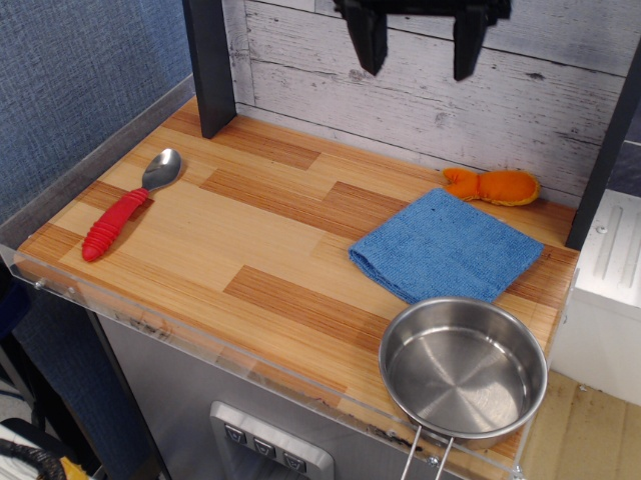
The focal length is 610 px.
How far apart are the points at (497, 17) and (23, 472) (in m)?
0.320
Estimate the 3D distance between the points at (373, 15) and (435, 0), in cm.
3.8
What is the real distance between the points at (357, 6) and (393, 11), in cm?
2.2
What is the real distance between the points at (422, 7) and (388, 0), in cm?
2.0
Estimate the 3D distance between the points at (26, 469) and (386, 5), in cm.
29.7
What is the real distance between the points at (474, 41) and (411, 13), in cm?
4.0
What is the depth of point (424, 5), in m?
0.340
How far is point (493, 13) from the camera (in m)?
0.330
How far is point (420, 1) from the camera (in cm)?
33.9
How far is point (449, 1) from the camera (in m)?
0.334
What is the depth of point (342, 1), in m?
0.357
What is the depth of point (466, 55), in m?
0.347
